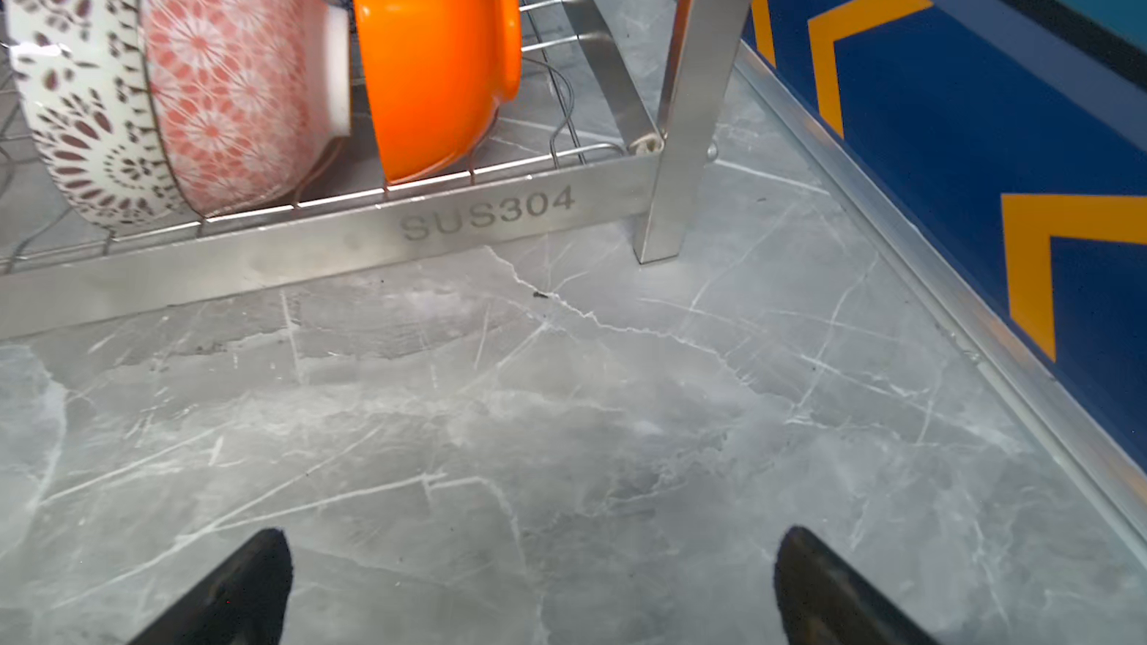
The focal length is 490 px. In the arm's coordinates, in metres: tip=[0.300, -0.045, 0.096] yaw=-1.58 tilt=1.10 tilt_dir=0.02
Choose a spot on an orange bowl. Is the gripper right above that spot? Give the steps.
Orange bowl: pixel (432, 20)
Spot straight below the gripper: (549, 602)
Gap right in the image ≈ -0.034 m
Gap up in the image ≈ 0.143 m
Image right, in the arm's axes = (cos(yaw), sin(yaw)) = (cos(-1.58), sin(-1.58)) = (-0.009, -1.000)
Image up, in the arm's axes = (-sin(yaw), cos(yaw)) = (1.000, -0.009)
Move = gap right * image right + gap up * image up = -0.034 * (-0.009, -1.000) + 0.143 * (1.000, -0.009) = (0.143, 0.033) m
Goal = tip + move = (0.300, -0.045) + (0.143, 0.033) = (0.443, -0.012) m
Distance to move = sqrt(0.143^2 + 0.033^2) = 0.147 m
Lined up (within 0.02 m)? 0.147 >= 0.02, so no
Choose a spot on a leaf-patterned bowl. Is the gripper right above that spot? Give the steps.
Leaf-patterned bowl: pixel (73, 60)
Spot straight below the gripper: (549, 602)
Gap right in the image ≈ -0.141 m
Gap up in the image ≈ 0.123 m
Image right, in the arm's axes = (cos(yaw), sin(yaw)) = (cos(-1.58), sin(-1.58)) = (-0.009, -1.000)
Image up, in the arm's axes = (-sin(yaw), cos(yaw)) = (1.000, -0.009)
Move = gap right * image right + gap up * image up = -0.141 * (-0.009, -1.000) + 0.123 * (1.000, -0.009) = (0.124, 0.140) m
Goal = tip + move = (0.300, -0.045) + (0.124, 0.140) = (0.424, 0.095) m
Distance to move = sqrt(0.124^2 + 0.140^2) = 0.187 m
Lined up (within 0.02 m)? 0.187 >= 0.02, so no
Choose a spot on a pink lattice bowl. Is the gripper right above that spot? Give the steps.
Pink lattice bowl: pixel (227, 53)
Spot straight below the gripper: (549, 602)
Gap right in the image ≈ -0.096 m
Gap up in the image ≈ 0.127 m
Image right, in the arm's axes = (cos(yaw), sin(yaw)) = (cos(-1.58), sin(-1.58)) = (-0.009, -1.000)
Image up, in the arm's axes = (-sin(yaw), cos(yaw)) = (1.000, -0.009)
Move = gap right * image right + gap up * image up = -0.096 * (-0.009, -1.000) + 0.127 * (1.000, -0.009) = (0.128, 0.095) m
Goal = tip + move = (0.300, -0.045) + (0.128, 0.095) = (0.428, 0.050) m
Distance to move = sqrt(0.128^2 + 0.095^2) = 0.159 m
Lined up (within 0.02 m)? 0.159 >= 0.02, so no
